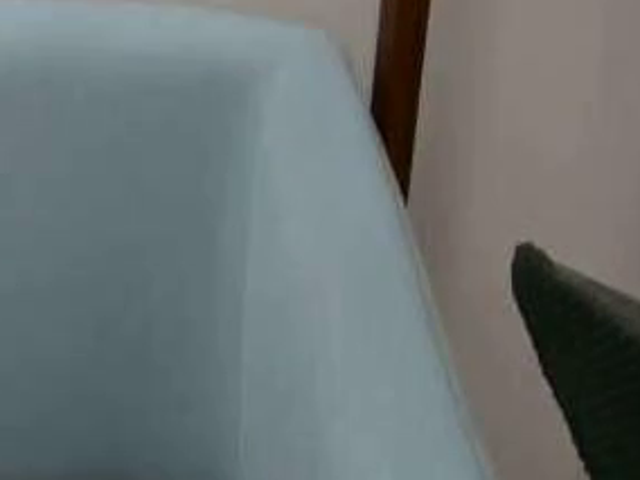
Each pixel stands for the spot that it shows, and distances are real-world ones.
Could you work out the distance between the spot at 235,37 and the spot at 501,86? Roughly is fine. around 35 centimetres
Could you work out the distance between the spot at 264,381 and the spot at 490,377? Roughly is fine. around 47 centimetres
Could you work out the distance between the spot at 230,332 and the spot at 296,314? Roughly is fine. around 17 centimetres
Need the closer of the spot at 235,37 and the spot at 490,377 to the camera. the spot at 235,37
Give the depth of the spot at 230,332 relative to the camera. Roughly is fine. around 75 centimetres
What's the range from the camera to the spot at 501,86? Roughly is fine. around 94 centimetres
